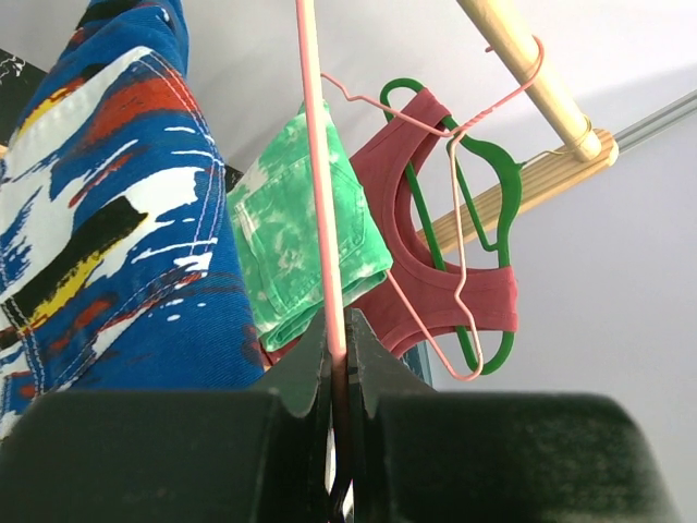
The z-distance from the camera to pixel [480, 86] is 30.3in.
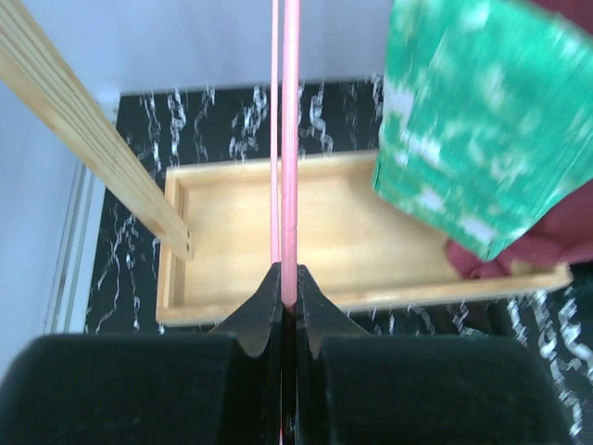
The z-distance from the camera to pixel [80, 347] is 1.3in.
